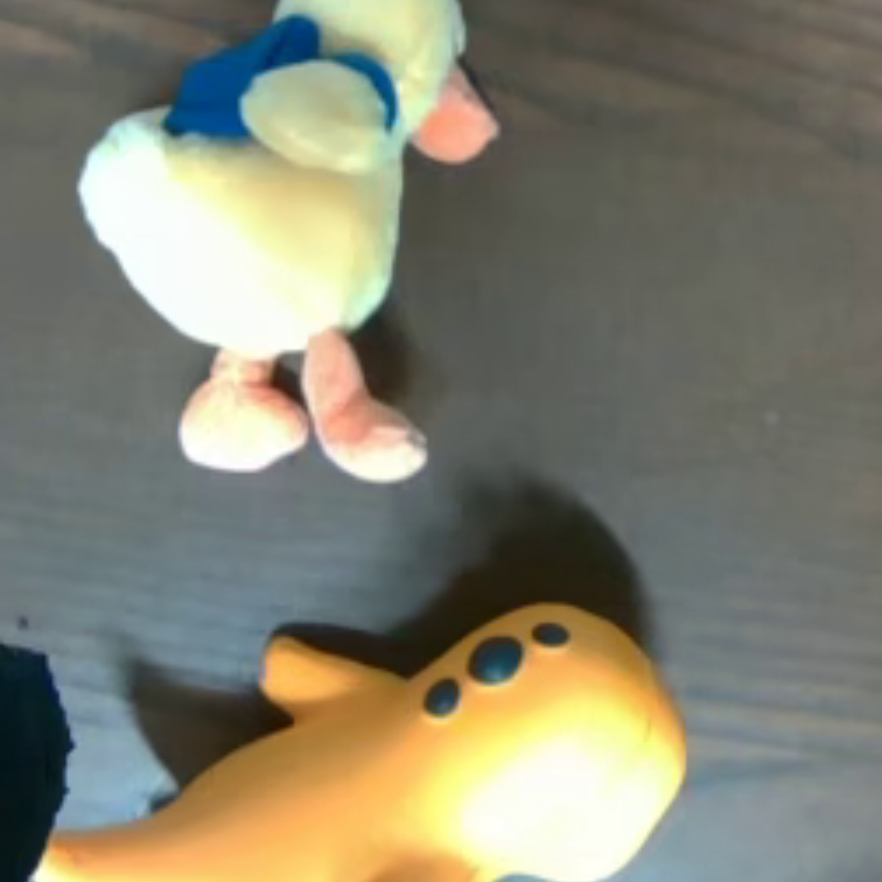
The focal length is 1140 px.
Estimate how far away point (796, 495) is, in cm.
34.1
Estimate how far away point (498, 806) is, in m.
0.257
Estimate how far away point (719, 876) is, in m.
0.325
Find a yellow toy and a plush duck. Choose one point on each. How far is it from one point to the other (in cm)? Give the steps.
Yellow toy: pixel (470, 775), depth ~ 25.8 cm
Plush duck: pixel (243, 180), depth ~ 26.3 cm
Gap across the image ~ 14.6 cm
Depth gap = 26.3 - 25.8 = 0.5 cm
Straight-line distance = sqrt(gap across the image**2 + depth gap**2) = sqrt(14.6**2 + 0.5**2) = 14.6 cm
